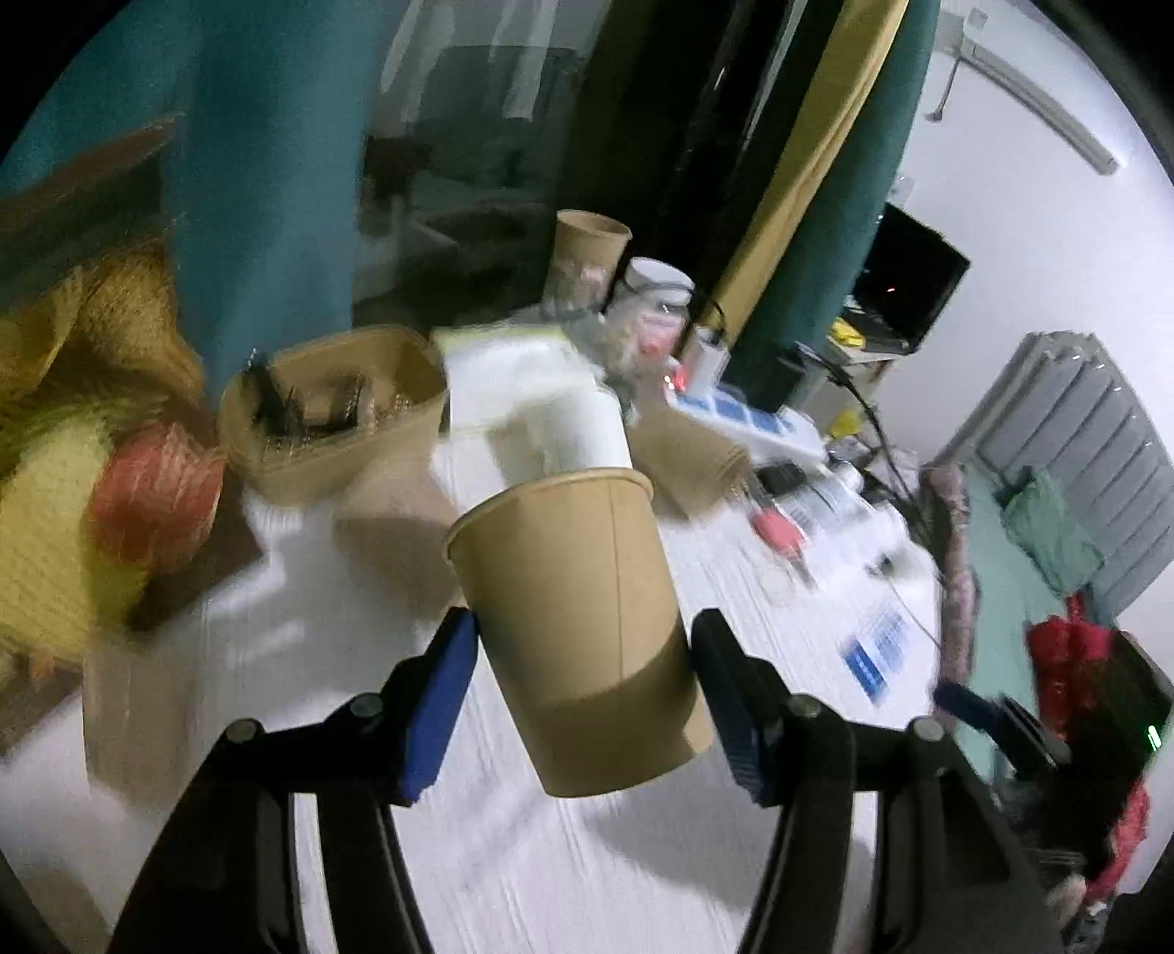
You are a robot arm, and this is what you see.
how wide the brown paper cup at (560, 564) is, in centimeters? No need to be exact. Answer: Looks like 6 cm.
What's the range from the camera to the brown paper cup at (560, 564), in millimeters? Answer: Approximately 114 mm.
